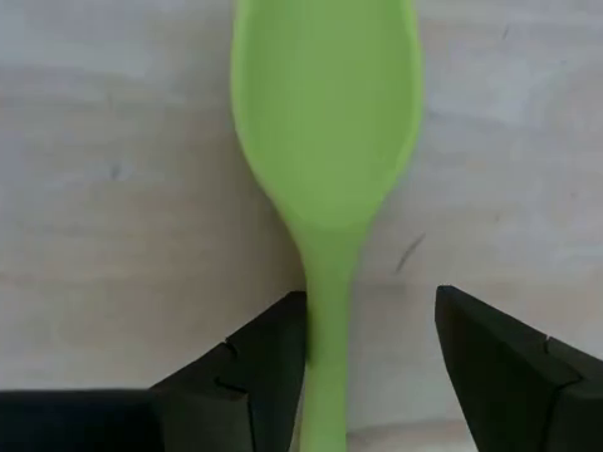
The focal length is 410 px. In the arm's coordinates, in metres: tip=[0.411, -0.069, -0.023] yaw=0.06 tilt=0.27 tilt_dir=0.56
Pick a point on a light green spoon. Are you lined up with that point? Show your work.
Light green spoon: pixel (327, 52)
Going straight down, the gripper lands at: (366, 301)
Error right in the image ≈ -0.012 m
Error up in the image ≈ 0.060 m
Image right, in the arm's axes = (cos(yaw), sin(yaw)) = (cos(0.06), sin(0.06)) = (0.998, 0.060)
Image up, in the arm's axes = (-sin(yaw), cos(yaw)) = (-0.060, 0.998)
Move = error right * image right + error up * image up = -0.012 * (0.998, 0.060) + 0.060 * (-0.060, 0.998) = (-0.016, 0.059) m
Target = tip + move = (0.411, -0.069) + (-0.016, 0.059) = (0.395, -0.010) m
Length of the move = sqrt((-0.016)^2 + 0.059^2) = 0.061 m
Lined up (within 0.02 m)? 0.061 >= 0.02, so no
